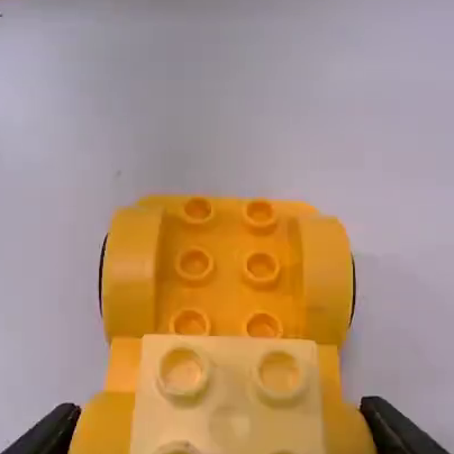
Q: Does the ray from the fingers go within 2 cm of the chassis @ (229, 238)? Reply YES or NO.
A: NO.
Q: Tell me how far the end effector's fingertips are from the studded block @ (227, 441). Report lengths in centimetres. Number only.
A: 2.6
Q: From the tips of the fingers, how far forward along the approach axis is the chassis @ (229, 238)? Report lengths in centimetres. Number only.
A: 2.4
